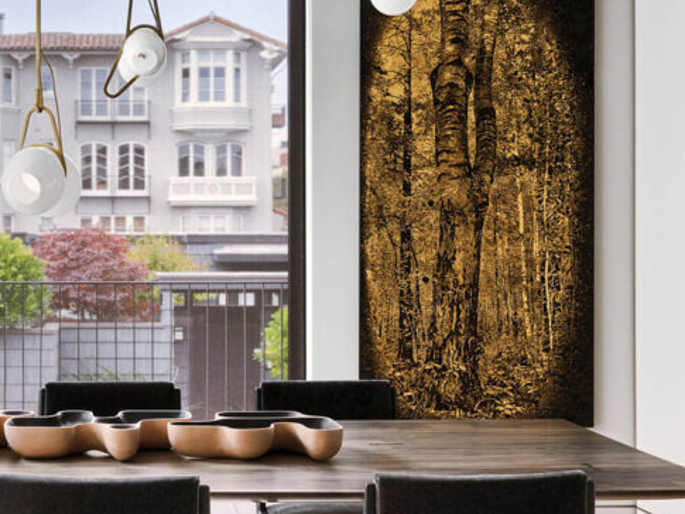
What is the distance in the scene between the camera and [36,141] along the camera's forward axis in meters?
3.81

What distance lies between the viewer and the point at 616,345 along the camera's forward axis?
391 centimetres

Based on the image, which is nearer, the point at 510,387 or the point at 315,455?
the point at 315,455

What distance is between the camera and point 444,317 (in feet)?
12.4

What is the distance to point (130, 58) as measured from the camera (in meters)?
2.26

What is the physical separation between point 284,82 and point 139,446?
2.15 metres

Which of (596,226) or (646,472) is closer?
(646,472)

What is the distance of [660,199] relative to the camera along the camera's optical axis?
3747mm

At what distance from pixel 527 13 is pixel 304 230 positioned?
1252mm

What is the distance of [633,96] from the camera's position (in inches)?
154

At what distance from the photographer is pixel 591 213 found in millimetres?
3871

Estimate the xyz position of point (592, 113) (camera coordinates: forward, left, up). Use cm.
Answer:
(387, -99, 58)

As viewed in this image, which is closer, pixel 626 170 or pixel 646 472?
pixel 646 472

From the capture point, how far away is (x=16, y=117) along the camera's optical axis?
3.67 metres

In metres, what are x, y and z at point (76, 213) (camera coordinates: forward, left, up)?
(3.72, 1.13, 0.18)

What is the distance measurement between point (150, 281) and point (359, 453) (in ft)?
5.95

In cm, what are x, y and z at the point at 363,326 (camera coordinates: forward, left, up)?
(372, -8, -29)

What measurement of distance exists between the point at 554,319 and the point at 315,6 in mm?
1608

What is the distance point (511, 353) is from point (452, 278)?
1.28 ft

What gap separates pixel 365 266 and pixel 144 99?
118 cm

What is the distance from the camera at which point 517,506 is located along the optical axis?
172cm
